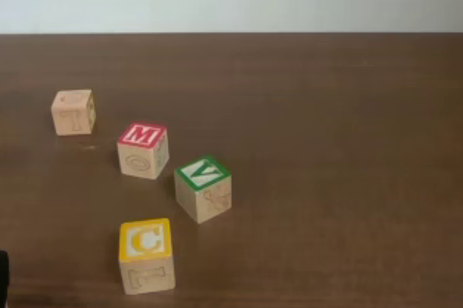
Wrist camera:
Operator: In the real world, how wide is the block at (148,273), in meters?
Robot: 0.030 m
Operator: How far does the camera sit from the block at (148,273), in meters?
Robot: 0.281 m
